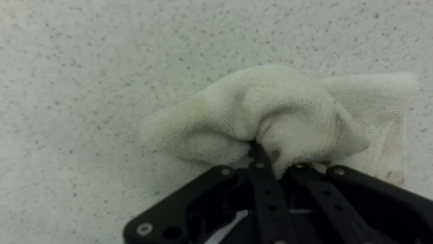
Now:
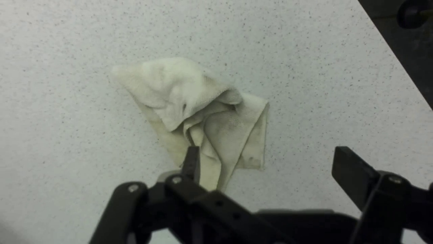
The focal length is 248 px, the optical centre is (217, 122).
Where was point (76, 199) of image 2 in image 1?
out of view
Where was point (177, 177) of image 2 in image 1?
on the gripper
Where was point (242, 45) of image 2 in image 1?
out of view
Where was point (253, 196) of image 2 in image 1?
hidden
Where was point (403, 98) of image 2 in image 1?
out of view
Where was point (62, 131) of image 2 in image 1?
[77, 212]
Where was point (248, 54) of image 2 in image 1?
out of view
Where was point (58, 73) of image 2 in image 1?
[50, 107]
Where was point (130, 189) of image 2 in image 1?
on the gripper
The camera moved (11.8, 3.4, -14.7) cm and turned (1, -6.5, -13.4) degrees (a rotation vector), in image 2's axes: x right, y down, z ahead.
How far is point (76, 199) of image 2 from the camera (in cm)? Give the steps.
Same point in image 1: out of view, so can't triangulate
Estimated depth ≈ 38.0 cm
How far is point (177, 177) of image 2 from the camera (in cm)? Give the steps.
Same point in image 1: it moves with the camera, so can't triangulate
Estimated depth ≈ 11.6 cm
